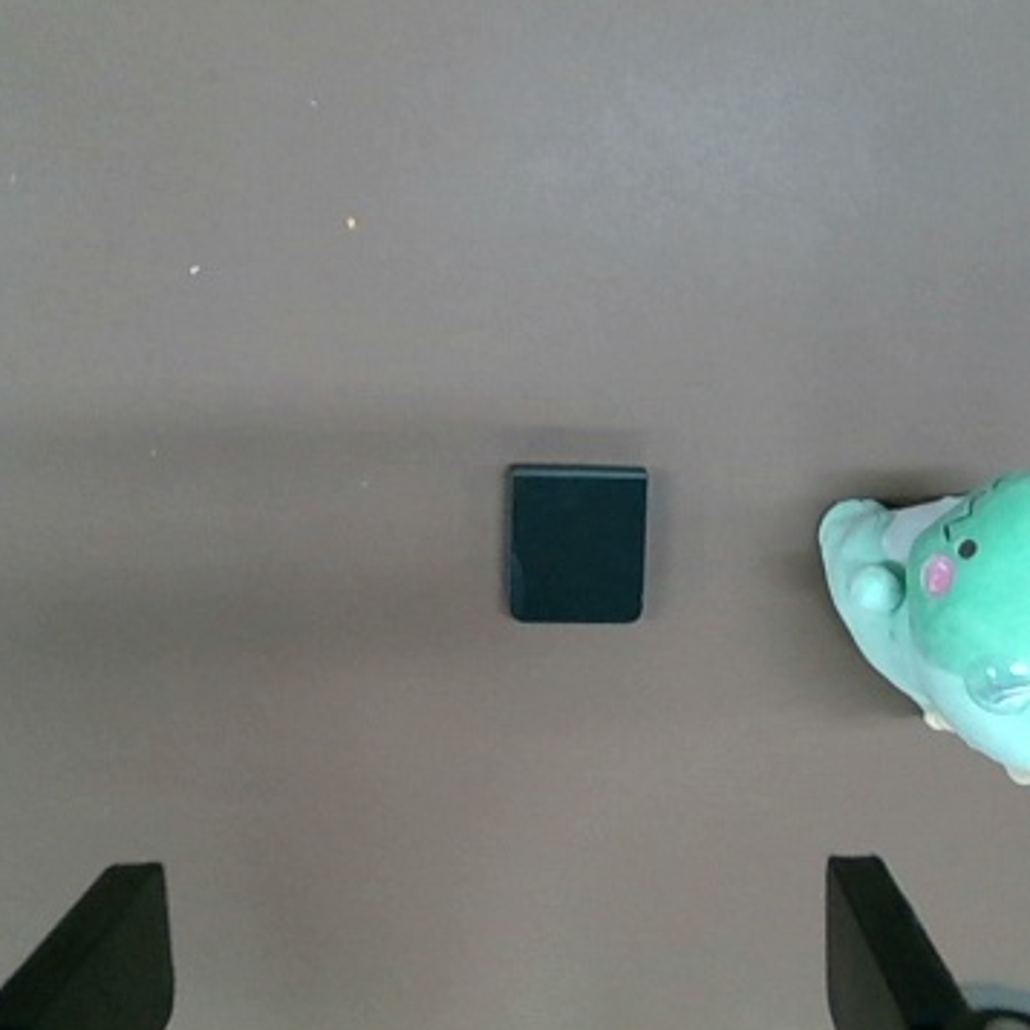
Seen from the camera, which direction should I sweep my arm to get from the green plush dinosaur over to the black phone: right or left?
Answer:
left
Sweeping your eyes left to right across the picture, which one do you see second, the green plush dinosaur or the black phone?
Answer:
the green plush dinosaur
